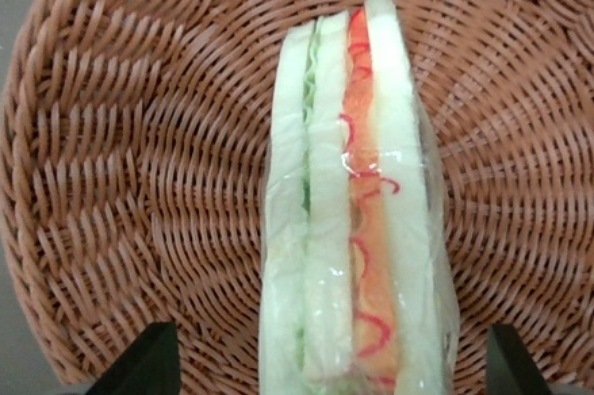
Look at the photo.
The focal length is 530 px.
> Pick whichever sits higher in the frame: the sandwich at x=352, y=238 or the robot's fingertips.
the sandwich at x=352, y=238
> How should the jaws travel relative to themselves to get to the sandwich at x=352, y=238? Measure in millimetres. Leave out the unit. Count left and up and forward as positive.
-6, +35, -14
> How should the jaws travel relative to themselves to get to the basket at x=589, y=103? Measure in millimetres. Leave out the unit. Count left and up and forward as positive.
-103, +67, +71
